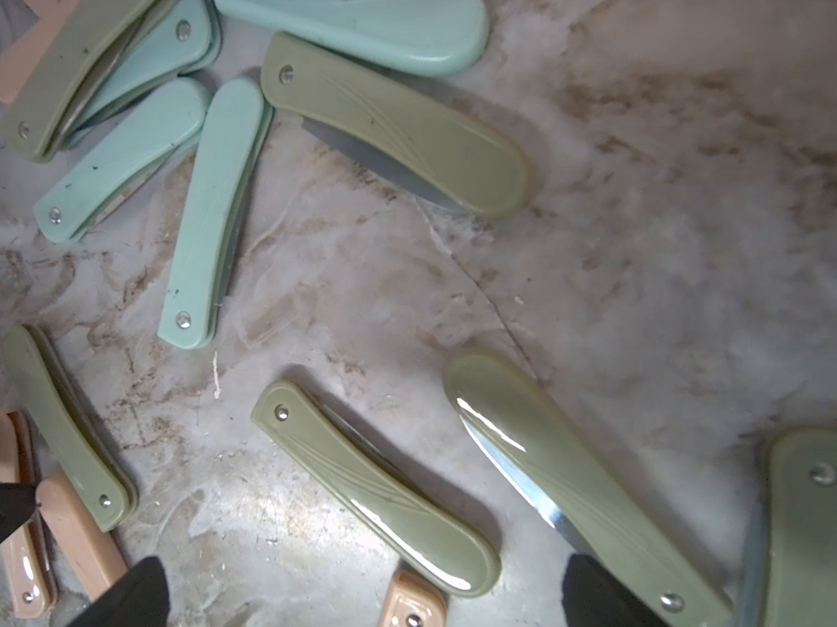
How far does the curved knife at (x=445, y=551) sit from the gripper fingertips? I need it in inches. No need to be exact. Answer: Around 2 inches
